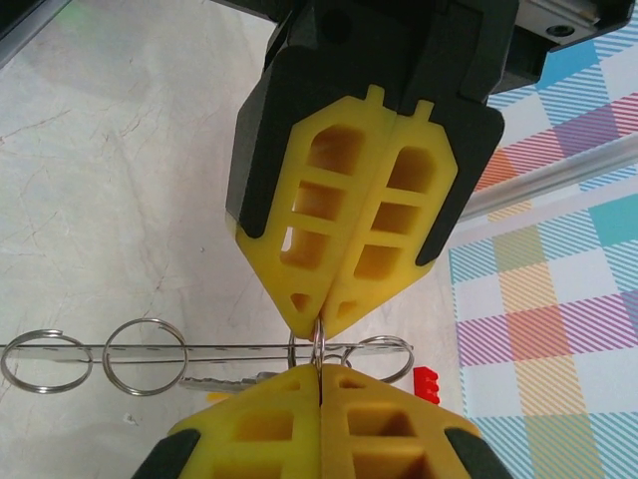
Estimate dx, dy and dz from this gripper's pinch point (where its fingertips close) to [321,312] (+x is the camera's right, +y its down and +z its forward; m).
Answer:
(0.000, -0.017, 0.007)

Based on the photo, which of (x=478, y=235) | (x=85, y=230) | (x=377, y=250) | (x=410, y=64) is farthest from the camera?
(x=478, y=235)

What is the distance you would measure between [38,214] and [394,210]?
24.2cm

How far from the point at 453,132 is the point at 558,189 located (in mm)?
827

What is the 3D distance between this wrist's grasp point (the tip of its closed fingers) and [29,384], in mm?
200

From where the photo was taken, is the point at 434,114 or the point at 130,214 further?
the point at 130,214

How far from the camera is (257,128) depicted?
0.075 metres

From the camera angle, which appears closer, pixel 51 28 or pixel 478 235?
pixel 51 28

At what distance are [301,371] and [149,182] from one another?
26.9 cm

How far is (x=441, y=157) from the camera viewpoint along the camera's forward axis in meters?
0.084

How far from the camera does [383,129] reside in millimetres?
79

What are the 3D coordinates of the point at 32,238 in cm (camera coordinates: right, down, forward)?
(-17.1, -0.2, 23.5)

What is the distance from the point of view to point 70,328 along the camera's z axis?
0.773 feet

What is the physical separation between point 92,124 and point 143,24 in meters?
0.131

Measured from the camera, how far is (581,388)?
584mm

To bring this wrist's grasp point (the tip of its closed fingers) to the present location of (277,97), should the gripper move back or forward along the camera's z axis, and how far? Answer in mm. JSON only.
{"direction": "back", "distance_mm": 21}

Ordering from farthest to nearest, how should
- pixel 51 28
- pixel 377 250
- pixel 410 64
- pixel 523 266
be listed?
pixel 523 266, pixel 51 28, pixel 377 250, pixel 410 64

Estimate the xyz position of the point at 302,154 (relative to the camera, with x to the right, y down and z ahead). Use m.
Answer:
(-0.002, -0.017, 0.078)

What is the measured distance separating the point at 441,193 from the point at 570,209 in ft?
2.604

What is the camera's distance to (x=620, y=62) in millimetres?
590

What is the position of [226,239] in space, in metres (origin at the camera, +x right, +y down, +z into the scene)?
(-0.079, -0.002, 0.354)

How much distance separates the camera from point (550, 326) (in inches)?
25.74

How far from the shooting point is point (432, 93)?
0.254 feet

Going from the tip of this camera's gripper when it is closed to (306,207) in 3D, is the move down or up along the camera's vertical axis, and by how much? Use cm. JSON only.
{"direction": "up", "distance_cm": 4.3}

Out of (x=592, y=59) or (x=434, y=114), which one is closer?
(x=434, y=114)

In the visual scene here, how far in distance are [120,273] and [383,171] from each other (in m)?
0.242

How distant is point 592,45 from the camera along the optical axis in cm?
57.5
